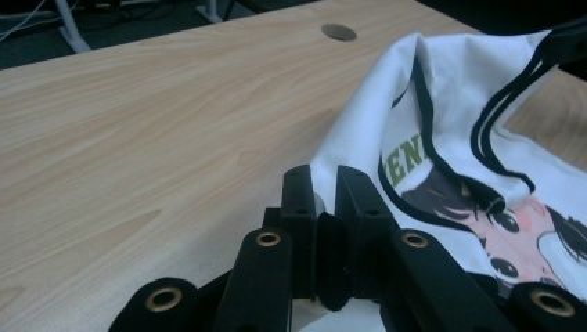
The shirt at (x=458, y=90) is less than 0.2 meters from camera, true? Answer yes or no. no
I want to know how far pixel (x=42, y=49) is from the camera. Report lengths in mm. Its depth is about 1393 millimeters.
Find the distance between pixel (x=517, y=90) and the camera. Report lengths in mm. Its depth is about 243 millimeters.
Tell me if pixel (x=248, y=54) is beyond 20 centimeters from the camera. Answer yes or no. yes
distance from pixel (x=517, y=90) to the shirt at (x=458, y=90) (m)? About 0.05 meters, straight-line.
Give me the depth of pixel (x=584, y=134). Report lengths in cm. The camera is 34 centimeters from pixel (x=584, y=134).
